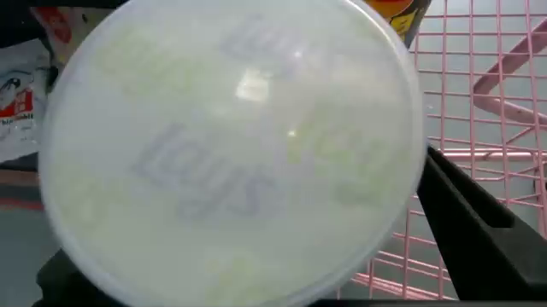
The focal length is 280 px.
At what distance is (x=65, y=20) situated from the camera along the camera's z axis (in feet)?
0.942

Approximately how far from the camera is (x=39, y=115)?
0.487 m

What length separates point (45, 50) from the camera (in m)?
0.510
